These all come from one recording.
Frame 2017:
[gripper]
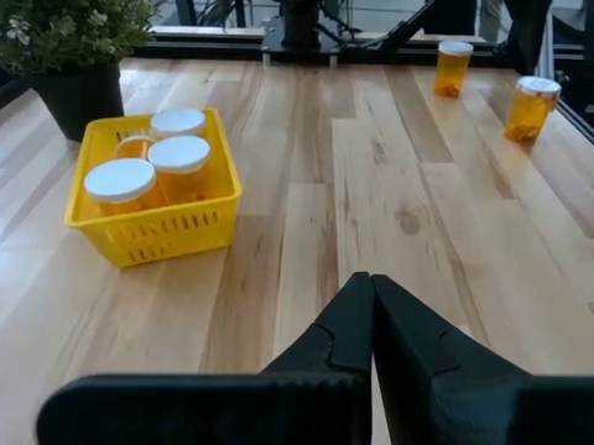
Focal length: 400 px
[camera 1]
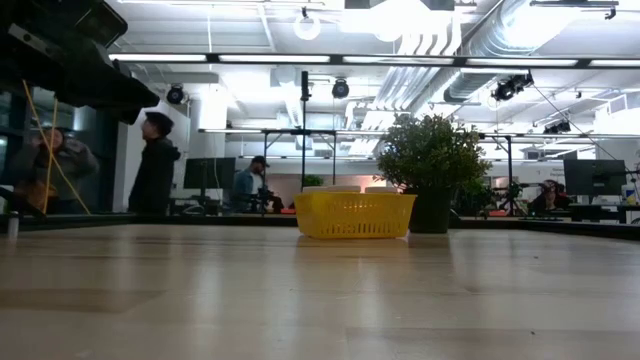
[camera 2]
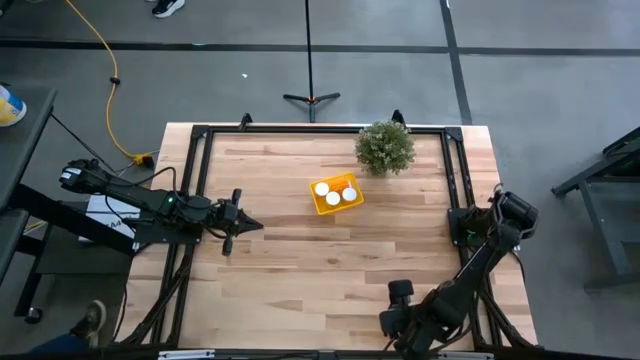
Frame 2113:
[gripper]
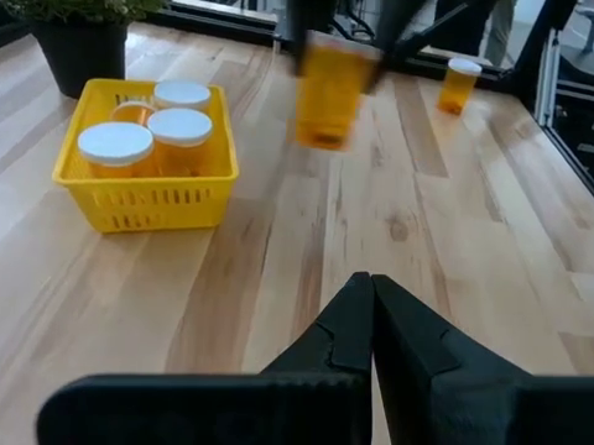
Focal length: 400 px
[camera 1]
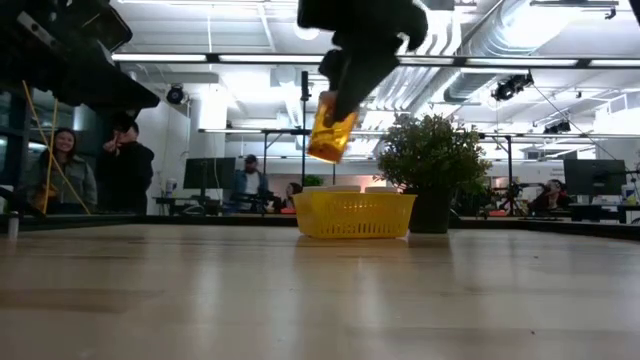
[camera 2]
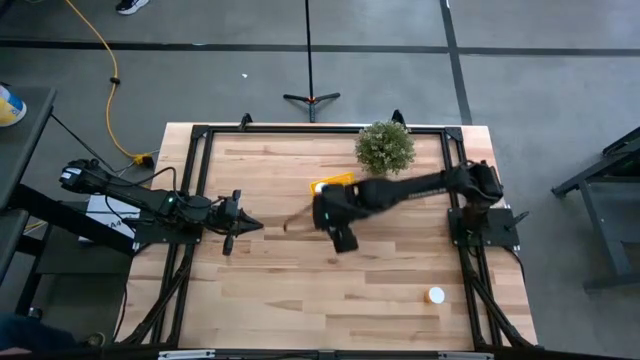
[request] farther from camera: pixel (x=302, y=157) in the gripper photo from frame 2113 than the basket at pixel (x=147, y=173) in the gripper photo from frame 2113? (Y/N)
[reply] Y
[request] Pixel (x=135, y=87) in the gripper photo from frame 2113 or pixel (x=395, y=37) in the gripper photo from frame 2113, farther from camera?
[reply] The farther one is pixel (x=135, y=87) in the gripper photo from frame 2113.
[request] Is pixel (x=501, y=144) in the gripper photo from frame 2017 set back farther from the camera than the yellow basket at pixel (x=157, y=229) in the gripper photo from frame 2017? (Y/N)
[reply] Y
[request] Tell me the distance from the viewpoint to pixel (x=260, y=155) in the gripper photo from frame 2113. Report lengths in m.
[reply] Its depth is about 0.415 metres.
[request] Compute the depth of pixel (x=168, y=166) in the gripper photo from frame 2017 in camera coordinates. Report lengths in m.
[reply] 0.297 metres from the camera.
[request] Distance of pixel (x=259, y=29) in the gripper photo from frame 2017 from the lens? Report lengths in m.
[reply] Somewhere near 0.721 metres.
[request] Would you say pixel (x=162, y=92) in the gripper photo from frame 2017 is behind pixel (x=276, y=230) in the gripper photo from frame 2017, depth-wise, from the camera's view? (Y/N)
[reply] Y
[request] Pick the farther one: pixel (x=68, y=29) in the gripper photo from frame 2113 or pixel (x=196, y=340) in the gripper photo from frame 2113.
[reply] Pixel (x=68, y=29) in the gripper photo from frame 2113 is further.
